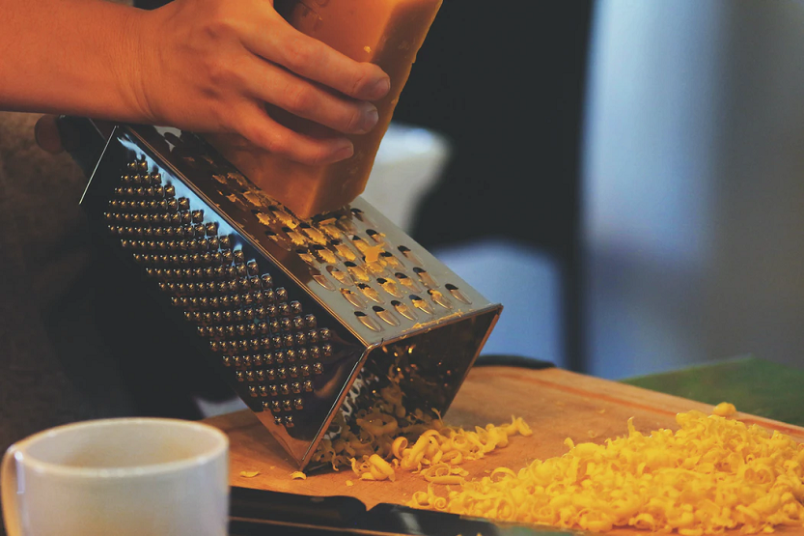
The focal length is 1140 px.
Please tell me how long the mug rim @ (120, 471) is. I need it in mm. about 90 millimeters
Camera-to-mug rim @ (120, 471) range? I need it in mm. about 456 millimeters
